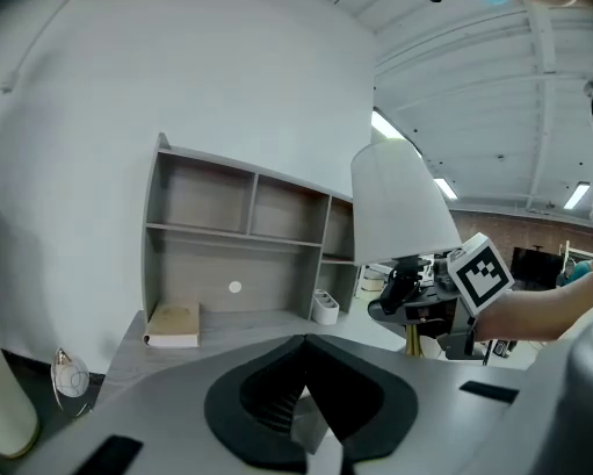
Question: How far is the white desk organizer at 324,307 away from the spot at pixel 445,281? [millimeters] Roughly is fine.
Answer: 606

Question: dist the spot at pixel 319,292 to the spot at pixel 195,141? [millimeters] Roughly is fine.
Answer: 875

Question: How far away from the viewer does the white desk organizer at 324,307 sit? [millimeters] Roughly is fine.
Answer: 725

